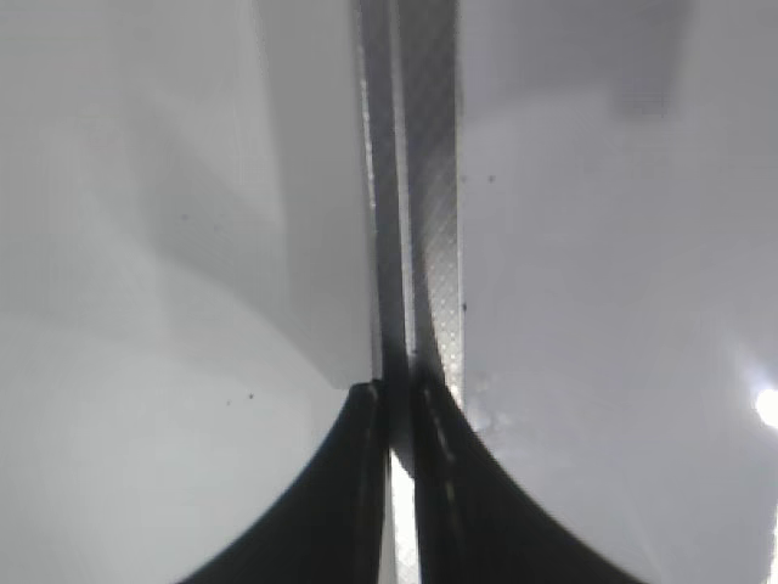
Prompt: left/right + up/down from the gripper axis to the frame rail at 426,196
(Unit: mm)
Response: 4 mm right; 50 mm up

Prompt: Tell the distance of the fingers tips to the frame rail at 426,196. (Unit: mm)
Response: 50 mm

